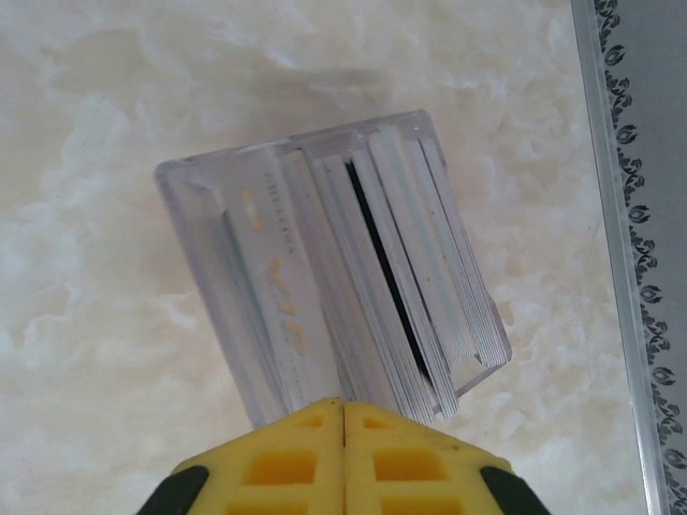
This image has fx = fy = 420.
How much distance separates the camera from the spot at x=302, y=129? (Unit: cm) Tell me briefly.

Looks like 19.2 centimetres.

Range to the spot at x=557, y=104? (Unit: cm) Tell me briefly.

It's 24.5 centimetres away.

How far is the spot at x=408, y=495 from me, looking through this camera? (Unit: cm) Tell me briefly.

About 5.7 centimetres.

Which has the larger depth value, the spot at x=654, y=327 or the spot at x=542, y=128? Tell me briefly.

That's the spot at x=654, y=327.

Estimate depth: the spot at x=643, y=305. (Unit: cm) Tell me briefly.

I'd say 29.8 centimetres.

Where along the depth axis is the spot at x=526, y=437, counting from the camera? (Unit: cm) Tell me briefly.

22.1 centimetres, roughly.

